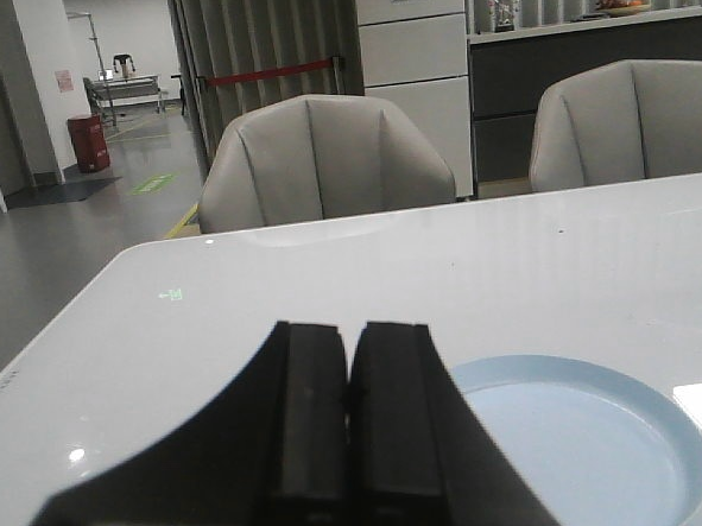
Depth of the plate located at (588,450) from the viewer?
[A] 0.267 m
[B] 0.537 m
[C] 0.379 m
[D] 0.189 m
C
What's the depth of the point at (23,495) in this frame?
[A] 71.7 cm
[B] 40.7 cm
B
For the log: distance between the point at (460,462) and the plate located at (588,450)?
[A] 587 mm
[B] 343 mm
B
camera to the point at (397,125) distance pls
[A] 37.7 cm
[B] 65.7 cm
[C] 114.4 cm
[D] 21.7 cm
C
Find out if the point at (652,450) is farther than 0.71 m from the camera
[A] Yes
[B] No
B
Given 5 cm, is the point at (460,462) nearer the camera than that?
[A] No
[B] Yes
A
